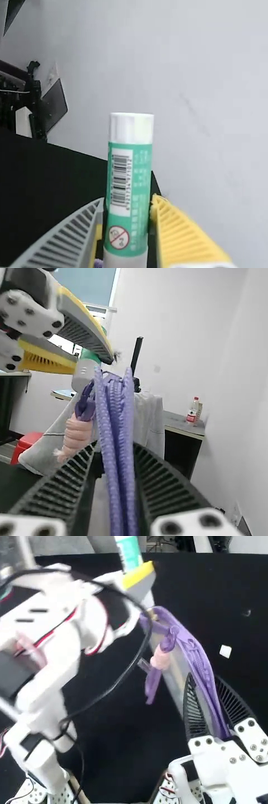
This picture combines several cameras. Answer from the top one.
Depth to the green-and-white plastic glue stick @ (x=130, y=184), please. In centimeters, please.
14.2 centimeters
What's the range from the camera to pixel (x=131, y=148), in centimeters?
14.1 centimeters
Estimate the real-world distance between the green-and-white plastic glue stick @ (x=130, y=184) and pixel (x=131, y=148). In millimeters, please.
21 millimeters
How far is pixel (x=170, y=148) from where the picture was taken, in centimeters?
78.5 centimeters
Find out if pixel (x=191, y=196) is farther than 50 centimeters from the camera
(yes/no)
yes
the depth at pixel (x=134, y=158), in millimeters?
141 millimeters
